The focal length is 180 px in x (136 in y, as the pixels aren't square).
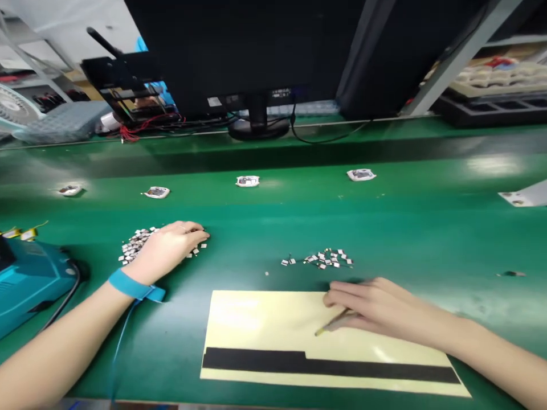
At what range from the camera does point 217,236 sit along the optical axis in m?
0.301

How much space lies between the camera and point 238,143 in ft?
2.157

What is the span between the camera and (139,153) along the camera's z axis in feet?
2.132

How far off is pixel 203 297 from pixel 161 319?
63mm

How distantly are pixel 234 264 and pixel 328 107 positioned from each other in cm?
70.3

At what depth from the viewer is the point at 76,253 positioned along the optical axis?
26.3cm

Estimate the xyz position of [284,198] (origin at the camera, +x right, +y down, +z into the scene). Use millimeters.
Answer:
(21, -17, 374)

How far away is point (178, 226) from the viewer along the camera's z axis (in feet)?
0.828

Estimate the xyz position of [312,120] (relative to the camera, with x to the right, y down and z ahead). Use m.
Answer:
(0.122, -0.367, 0.613)

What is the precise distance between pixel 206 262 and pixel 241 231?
0.087 m

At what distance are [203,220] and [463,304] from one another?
40.2 centimetres

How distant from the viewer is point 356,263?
0.924ft

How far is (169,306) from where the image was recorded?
227 millimetres

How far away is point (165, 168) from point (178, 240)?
0.673 metres

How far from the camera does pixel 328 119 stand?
0.618 meters

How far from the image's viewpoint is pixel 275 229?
0.311m

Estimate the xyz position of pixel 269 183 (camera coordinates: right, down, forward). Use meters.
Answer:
(-0.012, -0.065, 0.416)
